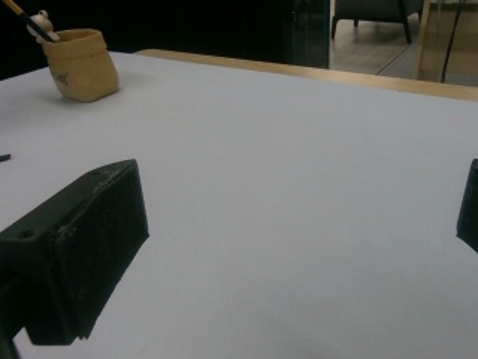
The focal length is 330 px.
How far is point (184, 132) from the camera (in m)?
0.34
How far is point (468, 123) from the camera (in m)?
0.31
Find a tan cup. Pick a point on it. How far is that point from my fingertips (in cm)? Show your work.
Where the fingertips would meet: at (304, 198), depth ≈ 11.2 cm
Tan cup: at (82, 69), depth ≈ 40.6 cm
Forward = object depth - fingertip depth = 40.6 - 11.2 = 29.4 cm
Right of the fingertips ≈ -25.6 cm
Down from the fingertips ≈ -14.5 cm
Straight-line distance = √(forward² + right² + down²) = √(29.4² + (-25.6)² + (-14.5)²) = 41.6 cm
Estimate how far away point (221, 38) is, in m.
1.44
